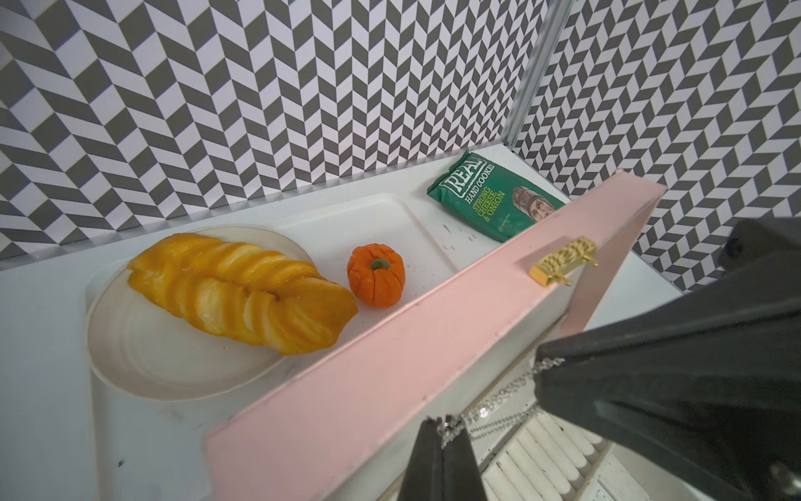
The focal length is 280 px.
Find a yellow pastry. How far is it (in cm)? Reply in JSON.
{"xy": [243, 290], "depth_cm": 27.4}
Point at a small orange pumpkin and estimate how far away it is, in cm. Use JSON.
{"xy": [376, 275], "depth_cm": 32.9}
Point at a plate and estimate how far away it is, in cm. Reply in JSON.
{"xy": [152, 347], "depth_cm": 27.8}
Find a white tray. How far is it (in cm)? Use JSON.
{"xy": [389, 201], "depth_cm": 48.1}
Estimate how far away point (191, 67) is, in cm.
30.5
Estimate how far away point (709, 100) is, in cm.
43.9
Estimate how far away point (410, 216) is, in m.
0.47
